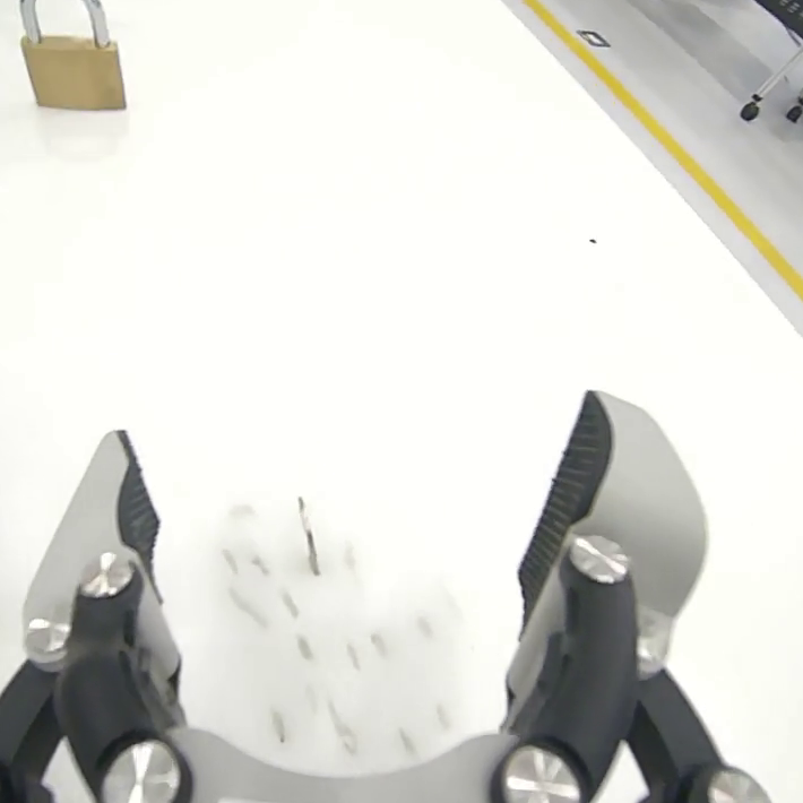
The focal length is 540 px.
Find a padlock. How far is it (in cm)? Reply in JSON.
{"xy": [72, 70], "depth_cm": 26.5}
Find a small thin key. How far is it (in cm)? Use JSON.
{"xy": [308, 533], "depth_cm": 19.0}
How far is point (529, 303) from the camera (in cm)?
26.6
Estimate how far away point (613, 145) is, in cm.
35.3
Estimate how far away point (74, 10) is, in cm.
32.3
